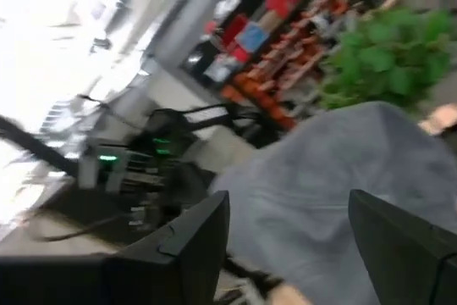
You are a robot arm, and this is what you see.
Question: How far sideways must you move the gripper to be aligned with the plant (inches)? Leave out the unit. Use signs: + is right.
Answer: 6.9

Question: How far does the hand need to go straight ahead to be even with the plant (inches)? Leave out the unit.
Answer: 12.3

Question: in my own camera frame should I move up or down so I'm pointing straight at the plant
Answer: up

